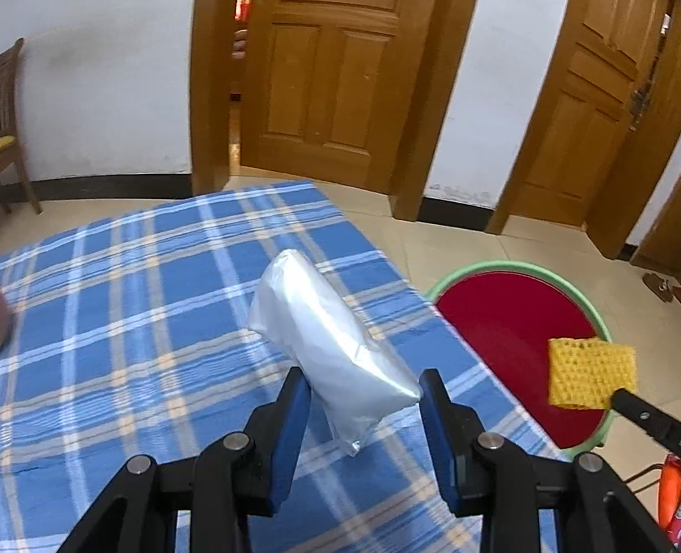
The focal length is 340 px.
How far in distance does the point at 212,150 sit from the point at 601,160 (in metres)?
2.04

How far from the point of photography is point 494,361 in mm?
459

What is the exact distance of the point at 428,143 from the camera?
1.22 metres

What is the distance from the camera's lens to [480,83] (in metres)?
1.04

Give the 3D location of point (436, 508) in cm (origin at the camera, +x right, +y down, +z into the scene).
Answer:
(5.3, 13.5, 15.8)

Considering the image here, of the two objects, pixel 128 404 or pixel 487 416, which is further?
pixel 487 416

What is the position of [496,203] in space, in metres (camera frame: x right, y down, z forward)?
(0.698, -0.339, 1.400)

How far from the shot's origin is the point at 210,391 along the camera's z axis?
0.20 meters

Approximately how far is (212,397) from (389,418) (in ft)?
0.38

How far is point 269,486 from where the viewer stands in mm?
67

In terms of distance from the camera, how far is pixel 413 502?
161 millimetres

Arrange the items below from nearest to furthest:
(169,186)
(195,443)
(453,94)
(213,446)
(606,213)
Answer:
1. (213,446)
2. (195,443)
3. (453,94)
4. (169,186)
5. (606,213)

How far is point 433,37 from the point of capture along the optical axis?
40.24 inches

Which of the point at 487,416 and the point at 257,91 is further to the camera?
the point at 257,91

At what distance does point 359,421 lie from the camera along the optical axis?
0.375 feet

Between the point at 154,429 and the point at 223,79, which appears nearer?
the point at 154,429

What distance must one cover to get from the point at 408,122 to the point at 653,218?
157.8cm

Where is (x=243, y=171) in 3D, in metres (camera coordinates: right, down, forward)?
(-0.493, -0.529, 1.619)

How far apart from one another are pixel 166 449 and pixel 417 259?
1.19 metres

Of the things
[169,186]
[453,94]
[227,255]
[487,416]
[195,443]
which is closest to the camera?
[195,443]

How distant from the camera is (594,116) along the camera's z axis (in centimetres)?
127.7

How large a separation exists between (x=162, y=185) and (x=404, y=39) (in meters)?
1.20

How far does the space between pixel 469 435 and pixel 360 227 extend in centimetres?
132.5
